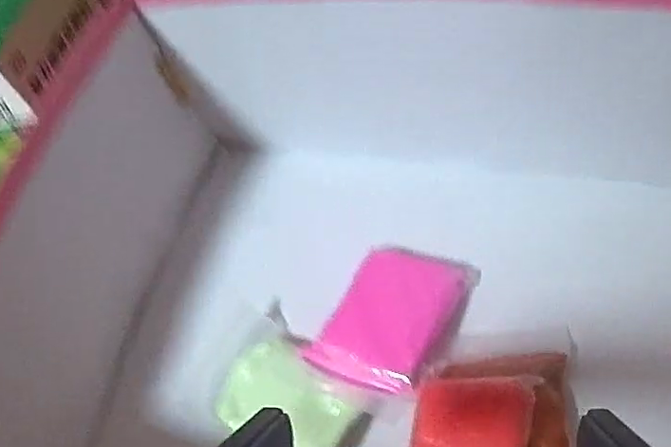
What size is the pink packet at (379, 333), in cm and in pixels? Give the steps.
Real span ≈ 5.2 cm
Edges: (350, 382), (425, 257)
Span in pixels = sqrt((425 - 350)^2 + (382 - 257)^2) = 146 px
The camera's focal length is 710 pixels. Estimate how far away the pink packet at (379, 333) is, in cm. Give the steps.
Distance from the camera = focal length * real span / span in pixels = 710 * 5.2 / 146 = 25.3 cm
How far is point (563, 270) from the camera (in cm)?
24.7
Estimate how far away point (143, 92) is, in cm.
26.1
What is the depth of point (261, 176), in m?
0.300
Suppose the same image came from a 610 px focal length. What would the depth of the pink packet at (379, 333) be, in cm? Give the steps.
Distance from the camera = focal length * real span / span in pixels = 610 * 5.2 / 146 = 21.7 cm
